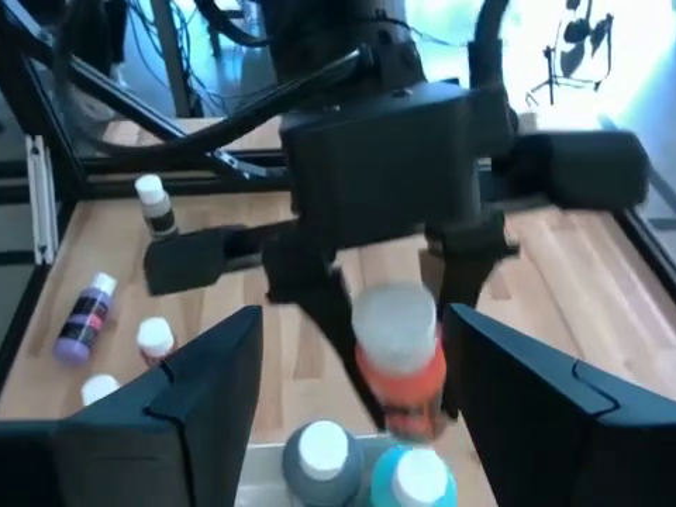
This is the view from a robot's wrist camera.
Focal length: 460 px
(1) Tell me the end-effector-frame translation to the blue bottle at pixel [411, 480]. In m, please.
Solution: 0.038 right, 0.144 down, 0.088 forward
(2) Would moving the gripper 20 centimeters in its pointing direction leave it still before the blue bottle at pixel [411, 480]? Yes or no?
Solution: no
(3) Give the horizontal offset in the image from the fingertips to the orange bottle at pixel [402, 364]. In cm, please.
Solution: 1.6 right
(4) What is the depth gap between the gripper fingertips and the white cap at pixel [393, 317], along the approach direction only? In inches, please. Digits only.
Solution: 1.5
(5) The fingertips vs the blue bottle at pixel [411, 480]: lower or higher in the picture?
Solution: higher
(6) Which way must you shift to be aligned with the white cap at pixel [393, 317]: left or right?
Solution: right
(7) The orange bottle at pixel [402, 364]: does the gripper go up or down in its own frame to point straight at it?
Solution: down
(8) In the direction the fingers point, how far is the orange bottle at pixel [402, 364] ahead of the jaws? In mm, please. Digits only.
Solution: 33
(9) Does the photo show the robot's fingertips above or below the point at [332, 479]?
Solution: above
